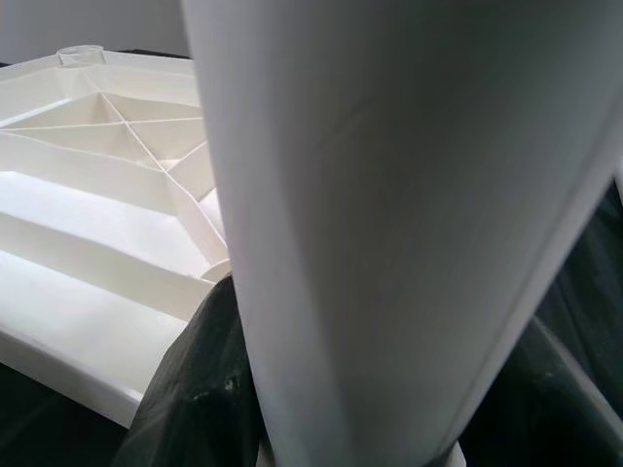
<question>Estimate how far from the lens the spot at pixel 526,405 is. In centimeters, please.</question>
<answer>About 5.8 centimeters from the camera.</answer>
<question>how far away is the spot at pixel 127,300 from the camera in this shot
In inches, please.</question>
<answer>The depth is 6.2 inches.</answer>
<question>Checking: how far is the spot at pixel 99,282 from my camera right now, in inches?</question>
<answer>6.5 inches, roughly.</answer>
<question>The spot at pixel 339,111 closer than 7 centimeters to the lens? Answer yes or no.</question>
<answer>yes</answer>
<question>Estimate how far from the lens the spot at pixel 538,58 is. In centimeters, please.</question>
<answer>About 4.2 centimeters from the camera.</answer>
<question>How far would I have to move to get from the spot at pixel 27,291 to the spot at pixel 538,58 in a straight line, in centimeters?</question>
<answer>That's roughly 18.6 centimeters.</answer>
